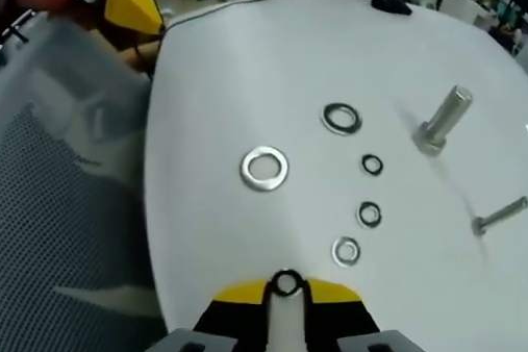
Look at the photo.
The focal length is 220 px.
Is the small washer located at (261, 184)'s width bigger than 60 mm? Answer: No
Estimate, in the real 3D scene, the distance from the small washer located at (261, 184) to the large bolt located at (430, 136). (in millimetres) Digits only. Answer: 149
